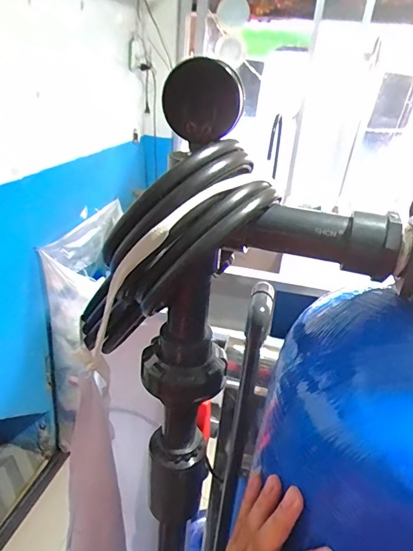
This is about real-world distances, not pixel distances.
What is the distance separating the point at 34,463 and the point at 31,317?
74.4 cm

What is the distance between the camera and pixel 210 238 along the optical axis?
0.828ft

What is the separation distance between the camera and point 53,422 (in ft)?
5.646

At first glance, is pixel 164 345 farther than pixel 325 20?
No

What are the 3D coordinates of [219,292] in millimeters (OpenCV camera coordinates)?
(47, 62, 1532)

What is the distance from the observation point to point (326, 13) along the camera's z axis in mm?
1778

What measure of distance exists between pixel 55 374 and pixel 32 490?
1.594 feet

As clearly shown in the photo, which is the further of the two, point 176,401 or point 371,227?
point 176,401

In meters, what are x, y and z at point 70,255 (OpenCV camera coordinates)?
(-0.525, -0.078, 1.578)

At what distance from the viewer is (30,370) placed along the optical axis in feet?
4.987

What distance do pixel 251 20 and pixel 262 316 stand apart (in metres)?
1.937

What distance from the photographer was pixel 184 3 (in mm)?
1847

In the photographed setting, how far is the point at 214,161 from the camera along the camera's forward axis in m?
0.265

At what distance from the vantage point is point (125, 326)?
15.37 inches

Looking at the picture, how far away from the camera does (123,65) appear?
6.232 ft

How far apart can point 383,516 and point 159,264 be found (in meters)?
0.210

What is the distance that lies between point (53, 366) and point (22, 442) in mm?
463

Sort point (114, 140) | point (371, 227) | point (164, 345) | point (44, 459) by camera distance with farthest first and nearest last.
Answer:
point (114, 140), point (44, 459), point (164, 345), point (371, 227)

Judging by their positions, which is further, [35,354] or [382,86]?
[382,86]

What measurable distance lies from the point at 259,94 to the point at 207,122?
2199mm

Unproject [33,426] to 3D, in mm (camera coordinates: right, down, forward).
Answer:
(-730, 636, 1727)

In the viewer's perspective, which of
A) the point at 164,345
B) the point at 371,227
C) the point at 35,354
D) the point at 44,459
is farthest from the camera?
the point at 44,459

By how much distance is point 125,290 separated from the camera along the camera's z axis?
291 mm
